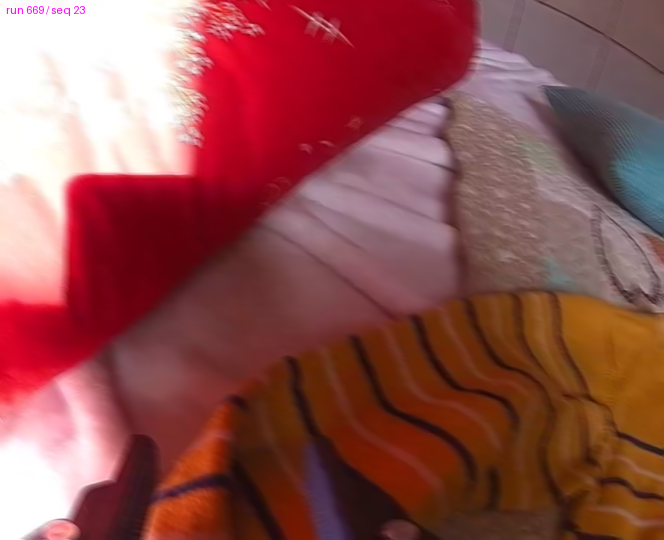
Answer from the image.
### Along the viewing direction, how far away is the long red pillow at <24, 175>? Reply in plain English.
From the lens, the long red pillow at <24, 175> is about 135 millimeters away.

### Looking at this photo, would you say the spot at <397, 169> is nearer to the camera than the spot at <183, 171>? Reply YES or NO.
NO.

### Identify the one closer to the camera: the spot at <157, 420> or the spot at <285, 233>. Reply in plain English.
When the spot at <157, 420> and the spot at <285, 233> are compared by distance to the camera, the closer is the spot at <157, 420>.

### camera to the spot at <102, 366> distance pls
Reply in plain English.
Looking through the camera, the spot at <102, 366> is about 199 millimeters away.

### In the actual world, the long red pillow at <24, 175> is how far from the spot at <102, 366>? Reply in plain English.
A string stretched from the long red pillow at <24, 175> to the spot at <102, 366> would measure 110 millimeters.

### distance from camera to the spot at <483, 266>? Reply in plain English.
From where the picture was taken, the spot at <483, 266> is about 330 millimeters away.

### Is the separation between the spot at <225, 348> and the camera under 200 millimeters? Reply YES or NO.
NO.

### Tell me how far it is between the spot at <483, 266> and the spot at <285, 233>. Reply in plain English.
The distance separating the spot at <483, 266> and the spot at <285, 233> is roughly 155 millimeters.

